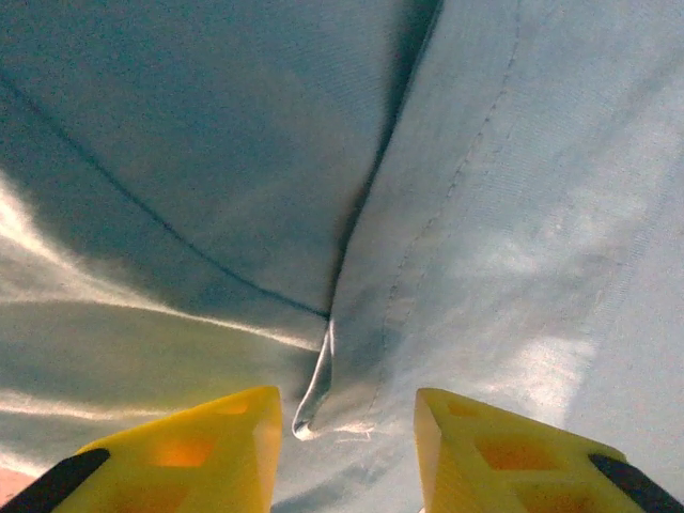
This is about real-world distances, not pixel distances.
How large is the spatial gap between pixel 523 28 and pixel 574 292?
3.30 inches

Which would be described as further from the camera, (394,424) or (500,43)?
(394,424)

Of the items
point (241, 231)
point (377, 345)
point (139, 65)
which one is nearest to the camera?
point (139, 65)

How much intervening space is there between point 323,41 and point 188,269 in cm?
4.8

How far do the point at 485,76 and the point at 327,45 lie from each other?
3.3 cm

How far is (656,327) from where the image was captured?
15.8 centimetres

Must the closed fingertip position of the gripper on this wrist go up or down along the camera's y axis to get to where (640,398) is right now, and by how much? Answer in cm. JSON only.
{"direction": "down", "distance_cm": 3.2}

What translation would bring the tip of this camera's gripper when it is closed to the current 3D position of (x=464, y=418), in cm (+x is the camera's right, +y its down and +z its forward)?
(2.1, -0.5, -1.9)

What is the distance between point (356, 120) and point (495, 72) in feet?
0.097

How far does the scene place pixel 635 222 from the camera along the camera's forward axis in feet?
0.391

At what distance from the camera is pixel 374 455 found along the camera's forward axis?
0.145 metres

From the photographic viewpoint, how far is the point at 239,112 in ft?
0.230

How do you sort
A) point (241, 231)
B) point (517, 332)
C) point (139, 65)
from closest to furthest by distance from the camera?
point (139, 65) → point (241, 231) → point (517, 332)

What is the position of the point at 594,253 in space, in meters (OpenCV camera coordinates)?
(0.075, -0.001, 0.122)

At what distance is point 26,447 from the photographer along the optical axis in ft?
0.300

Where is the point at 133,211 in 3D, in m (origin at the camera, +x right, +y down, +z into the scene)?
(-0.036, -0.008, 0.071)

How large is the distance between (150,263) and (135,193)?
1.3cm

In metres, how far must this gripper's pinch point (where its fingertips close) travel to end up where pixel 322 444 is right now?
0.043

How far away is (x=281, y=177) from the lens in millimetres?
79

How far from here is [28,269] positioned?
0.244 ft

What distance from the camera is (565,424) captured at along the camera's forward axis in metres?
0.181

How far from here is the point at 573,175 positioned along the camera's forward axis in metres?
0.102

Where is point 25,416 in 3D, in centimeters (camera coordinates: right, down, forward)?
(-6.9, 3.5, 8.9)

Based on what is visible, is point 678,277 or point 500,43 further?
point 678,277

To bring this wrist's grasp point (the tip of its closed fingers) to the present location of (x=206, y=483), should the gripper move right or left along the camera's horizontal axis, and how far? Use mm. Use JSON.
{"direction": "left", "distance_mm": 20}

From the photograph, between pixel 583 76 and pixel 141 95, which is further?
pixel 583 76

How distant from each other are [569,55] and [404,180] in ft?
0.137
